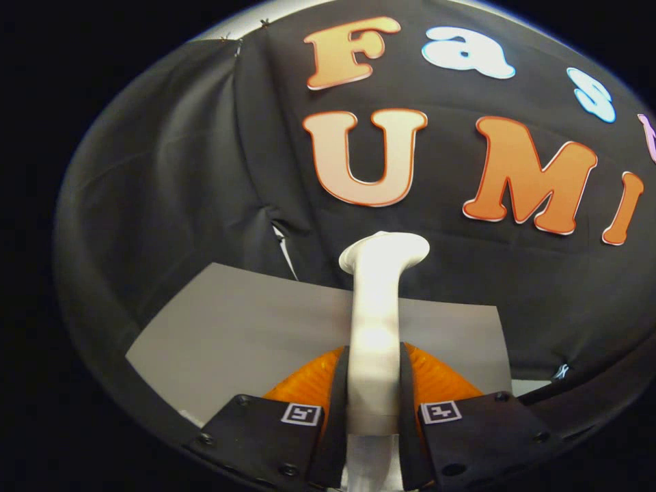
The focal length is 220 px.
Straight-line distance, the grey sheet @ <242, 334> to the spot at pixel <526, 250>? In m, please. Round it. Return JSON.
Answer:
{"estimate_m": 0.71}
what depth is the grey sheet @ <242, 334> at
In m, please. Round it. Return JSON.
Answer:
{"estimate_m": 0.27}
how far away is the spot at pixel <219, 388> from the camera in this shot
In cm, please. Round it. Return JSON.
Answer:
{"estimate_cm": 19}
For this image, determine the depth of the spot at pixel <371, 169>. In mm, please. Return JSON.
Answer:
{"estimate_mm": 570}
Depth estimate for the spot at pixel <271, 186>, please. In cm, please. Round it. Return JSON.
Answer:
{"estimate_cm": 75}
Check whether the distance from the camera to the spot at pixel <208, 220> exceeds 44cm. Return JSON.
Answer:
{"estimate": true}
